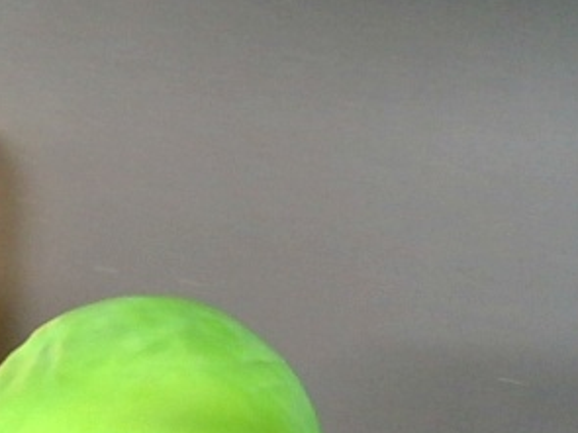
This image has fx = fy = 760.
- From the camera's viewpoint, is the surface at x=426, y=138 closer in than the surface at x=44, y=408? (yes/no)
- No
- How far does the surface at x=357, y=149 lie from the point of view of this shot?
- Approximately 37.4cm
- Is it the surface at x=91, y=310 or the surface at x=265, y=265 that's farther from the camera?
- The surface at x=265, y=265
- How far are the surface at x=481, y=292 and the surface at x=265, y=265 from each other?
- Approximately 10.5cm
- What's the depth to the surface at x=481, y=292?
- Approximately 38.4cm
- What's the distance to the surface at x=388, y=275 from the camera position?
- Approximately 38.0cm
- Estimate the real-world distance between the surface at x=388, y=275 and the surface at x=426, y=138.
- Approximately 6.7cm
